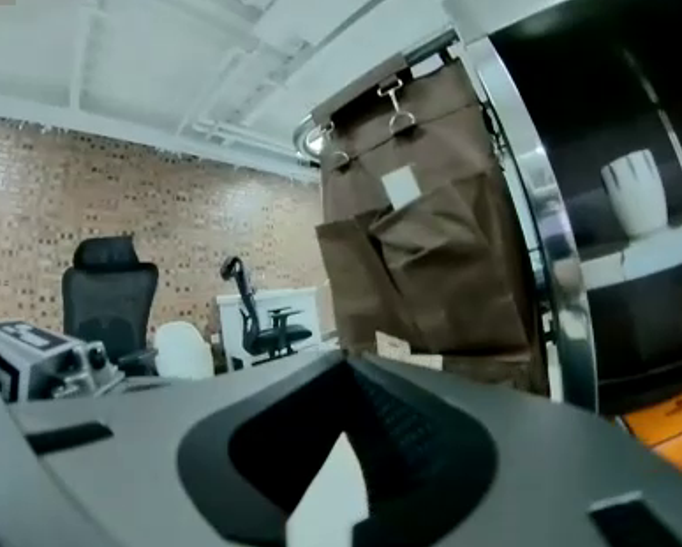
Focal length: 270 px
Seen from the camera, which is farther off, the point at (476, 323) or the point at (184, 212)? The point at (184, 212).
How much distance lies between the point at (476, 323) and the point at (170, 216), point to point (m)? 3.46 m.
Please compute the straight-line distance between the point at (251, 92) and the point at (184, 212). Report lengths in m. 1.68 m.
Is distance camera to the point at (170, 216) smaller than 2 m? No.
